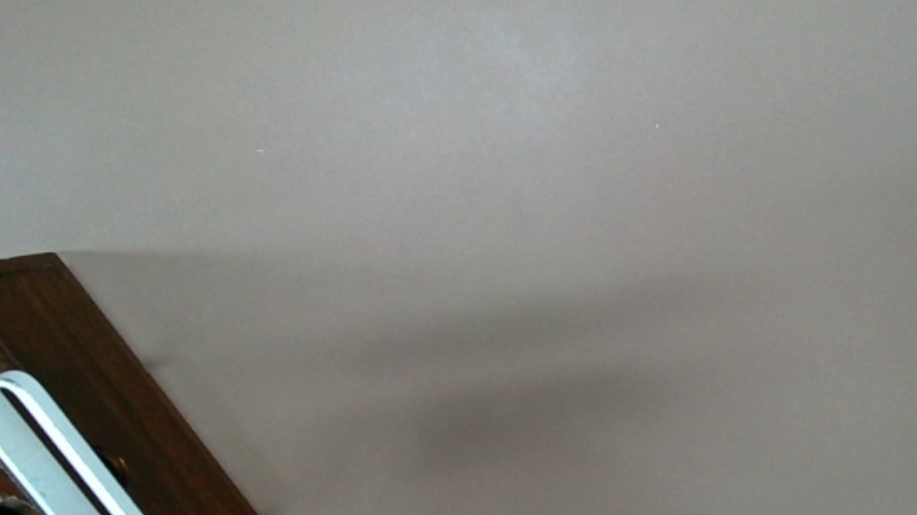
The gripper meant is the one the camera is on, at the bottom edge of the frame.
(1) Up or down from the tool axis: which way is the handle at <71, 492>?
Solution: down
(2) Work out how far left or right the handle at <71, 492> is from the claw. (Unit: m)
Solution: 0.272 m to the left
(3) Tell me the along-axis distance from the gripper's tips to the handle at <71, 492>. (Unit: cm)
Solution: 24.0 cm
